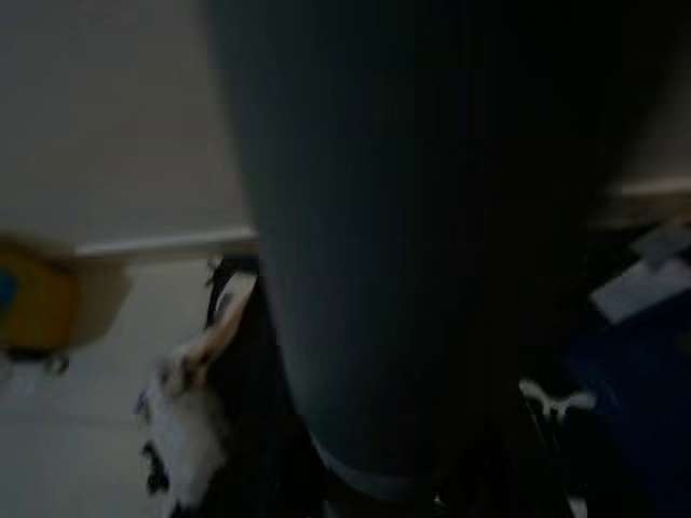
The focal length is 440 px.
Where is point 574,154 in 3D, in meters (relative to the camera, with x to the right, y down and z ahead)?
(0.023, -0.010, 0.043)

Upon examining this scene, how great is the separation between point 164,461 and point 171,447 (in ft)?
0.080

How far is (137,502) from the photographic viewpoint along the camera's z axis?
29.26 inches

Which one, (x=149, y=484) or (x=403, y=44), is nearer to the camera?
(x=403, y=44)

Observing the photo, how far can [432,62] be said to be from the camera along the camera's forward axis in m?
0.039

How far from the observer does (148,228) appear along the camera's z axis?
0.791m

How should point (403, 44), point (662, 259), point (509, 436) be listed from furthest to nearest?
point (662, 259) → point (509, 436) → point (403, 44)

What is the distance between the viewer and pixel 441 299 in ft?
0.152

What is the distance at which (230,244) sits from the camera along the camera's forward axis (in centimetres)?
81.5

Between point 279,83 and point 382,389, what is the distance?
37 millimetres

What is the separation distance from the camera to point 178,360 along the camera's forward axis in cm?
73.3

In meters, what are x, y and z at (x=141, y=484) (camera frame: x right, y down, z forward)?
(-0.356, 0.395, 0.753)

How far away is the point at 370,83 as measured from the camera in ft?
0.130

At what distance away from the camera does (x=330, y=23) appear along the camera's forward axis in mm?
39

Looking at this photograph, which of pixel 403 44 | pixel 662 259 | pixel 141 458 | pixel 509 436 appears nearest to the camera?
pixel 403 44

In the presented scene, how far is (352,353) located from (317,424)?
0.017m

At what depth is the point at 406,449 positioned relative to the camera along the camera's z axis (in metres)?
0.058

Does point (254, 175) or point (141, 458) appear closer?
point (254, 175)

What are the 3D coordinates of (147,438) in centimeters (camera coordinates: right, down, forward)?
(-36.0, 32.8, 78.5)

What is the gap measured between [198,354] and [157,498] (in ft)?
0.829

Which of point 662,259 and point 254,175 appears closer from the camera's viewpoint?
point 254,175

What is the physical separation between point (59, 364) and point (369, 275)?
1.088m
